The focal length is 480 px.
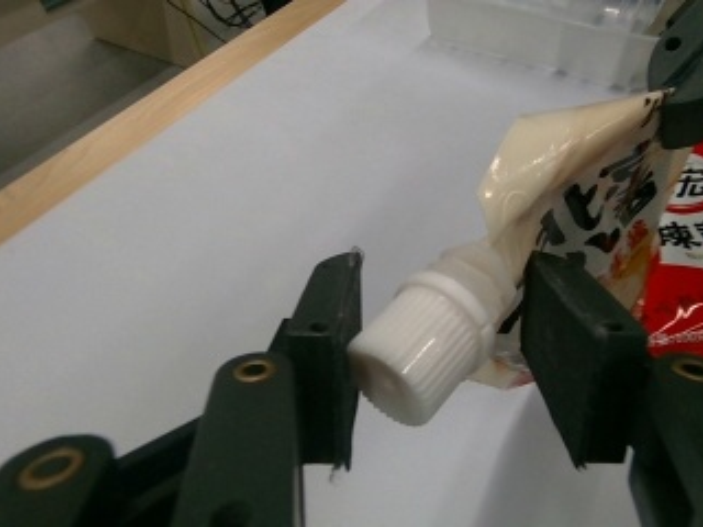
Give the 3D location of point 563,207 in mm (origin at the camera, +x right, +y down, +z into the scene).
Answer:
(42, -11, 91)

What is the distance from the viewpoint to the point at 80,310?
299 millimetres

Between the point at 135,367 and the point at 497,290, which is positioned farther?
the point at 135,367

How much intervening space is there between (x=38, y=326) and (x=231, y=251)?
4.62 inches

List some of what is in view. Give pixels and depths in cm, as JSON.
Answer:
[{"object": "cap", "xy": [422, 354], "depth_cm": 7.8}]

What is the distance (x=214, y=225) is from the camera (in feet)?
1.089

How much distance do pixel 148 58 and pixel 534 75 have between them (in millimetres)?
1705

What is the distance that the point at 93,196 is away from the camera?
1.194ft

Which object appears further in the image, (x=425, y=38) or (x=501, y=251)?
(x=425, y=38)

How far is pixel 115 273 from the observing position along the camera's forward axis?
31.5cm

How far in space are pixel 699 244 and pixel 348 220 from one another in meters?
0.216

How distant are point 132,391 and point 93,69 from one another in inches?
72.12

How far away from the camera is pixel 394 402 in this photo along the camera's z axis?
3.23 inches

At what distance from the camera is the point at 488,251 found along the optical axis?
0.088 m

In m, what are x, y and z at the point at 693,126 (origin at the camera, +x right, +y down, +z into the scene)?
(0.070, -0.028, 0.091)

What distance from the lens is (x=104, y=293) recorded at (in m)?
0.306

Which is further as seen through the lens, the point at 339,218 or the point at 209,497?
the point at 339,218

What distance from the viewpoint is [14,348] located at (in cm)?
28.7
